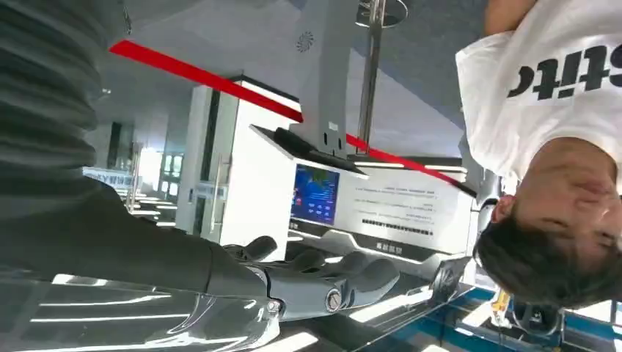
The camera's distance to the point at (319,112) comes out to 1.28 metres.
